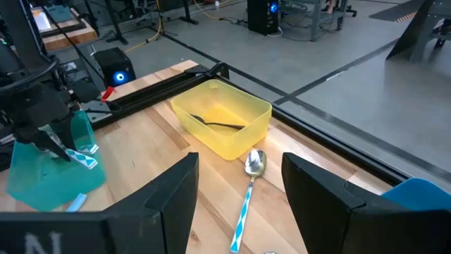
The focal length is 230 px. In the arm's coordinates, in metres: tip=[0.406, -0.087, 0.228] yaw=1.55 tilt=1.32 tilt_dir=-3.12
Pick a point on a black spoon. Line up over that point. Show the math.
Black spoon: pixel (216, 123)
Where the gripper would land: below the image
Gap right in the image ≈ -0.057 m
Gap up in the image ≈ 0.336 m
Image right, in the arm's axes = (cos(yaw), sin(yaw)) = (cos(1.55), sin(1.55)) = (0.021, 1.000)
Image up, in the arm's axes = (-sin(yaw), cos(yaw)) = (-1.000, 0.021)
Move = gap right · image right + gap up · image up = -0.057 · (0.021, 1.000) + 0.336 · (-1.000, 0.021) = (-0.337, -0.050) m
New position = tip + move = (0.406, -0.087) + (-0.337, -0.050) = (0.069, -0.137) m
Distance to move = √((-0.337)² + (-0.050)²) = 0.341 m
Lined up already (within 0.02 m)? 0.341 ≥ 0.02, so no
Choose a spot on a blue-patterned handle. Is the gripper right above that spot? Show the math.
Blue-patterned handle: pixel (240, 226)
Where the gripper would land: below the image
Gap right in the image ≈ -0.018 m
Gap up in the image ≈ 0.098 m
Image right, in the arm's axes = (cos(yaw), sin(yaw)) = (cos(1.55), sin(1.55)) = (0.021, 1.000)
Image up, in the arm's axes = (-sin(yaw), cos(yaw)) = (-1.000, 0.021)
Move = gap right · image right + gap up · image up = -0.018 · (0.021, 1.000) + 0.098 · (-1.000, 0.021) = (-0.098, -0.016) m
New position = tip + move = (0.406, -0.087) + (-0.098, -0.016) = (0.308, -0.103) m
Distance to move = √((-0.098)² + (-0.016)²) = 0.099 m
Lined up (within 0.02 m)? 0.099 ≥ 0.02, so no
